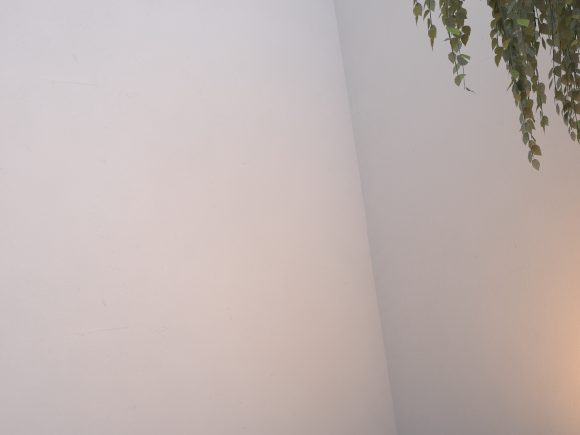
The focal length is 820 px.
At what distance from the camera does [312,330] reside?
352cm

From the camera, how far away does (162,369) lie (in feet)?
10.0

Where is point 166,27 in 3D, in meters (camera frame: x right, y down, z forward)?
(-0.48, -0.73, 3.39)

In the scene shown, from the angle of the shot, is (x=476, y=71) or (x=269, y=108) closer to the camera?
(x=476, y=71)

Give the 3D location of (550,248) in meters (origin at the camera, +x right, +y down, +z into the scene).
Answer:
(1.01, 0.12, 3.09)

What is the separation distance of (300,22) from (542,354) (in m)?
1.88

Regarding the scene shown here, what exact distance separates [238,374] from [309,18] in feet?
5.54

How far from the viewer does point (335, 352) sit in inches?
141

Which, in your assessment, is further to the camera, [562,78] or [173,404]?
[173,404]

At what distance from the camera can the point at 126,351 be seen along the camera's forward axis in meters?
2.98

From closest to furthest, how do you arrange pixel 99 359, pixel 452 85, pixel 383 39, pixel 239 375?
pixel 99 359, pixel 239 375, pixel 452 85, pixel 383 39

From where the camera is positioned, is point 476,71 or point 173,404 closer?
point 173,404

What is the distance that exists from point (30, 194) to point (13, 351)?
1.71 ft

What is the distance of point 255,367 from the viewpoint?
10.8 feet

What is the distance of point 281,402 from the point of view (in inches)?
132

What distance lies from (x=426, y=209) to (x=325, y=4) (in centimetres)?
115

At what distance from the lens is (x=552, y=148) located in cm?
309

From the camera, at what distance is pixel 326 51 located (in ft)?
12.9

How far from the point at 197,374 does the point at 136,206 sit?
0.66m

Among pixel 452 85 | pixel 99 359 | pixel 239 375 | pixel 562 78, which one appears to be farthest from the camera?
pixel 452 85

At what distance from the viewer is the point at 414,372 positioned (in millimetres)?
3626

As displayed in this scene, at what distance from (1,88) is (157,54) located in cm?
63

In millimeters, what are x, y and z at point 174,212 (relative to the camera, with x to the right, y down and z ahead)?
(-425, -14, 3228)
